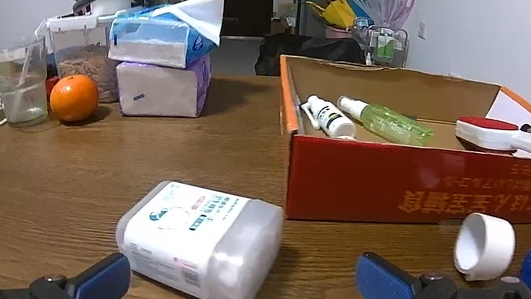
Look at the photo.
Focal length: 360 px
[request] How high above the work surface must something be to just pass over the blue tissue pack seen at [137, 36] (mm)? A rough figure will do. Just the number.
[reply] 122
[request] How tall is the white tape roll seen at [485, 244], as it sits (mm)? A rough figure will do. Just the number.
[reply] 45
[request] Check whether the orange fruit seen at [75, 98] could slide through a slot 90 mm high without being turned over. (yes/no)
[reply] yes
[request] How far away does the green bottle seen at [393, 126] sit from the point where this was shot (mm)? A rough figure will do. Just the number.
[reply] 365
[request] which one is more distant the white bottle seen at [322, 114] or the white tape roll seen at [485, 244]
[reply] white bottle
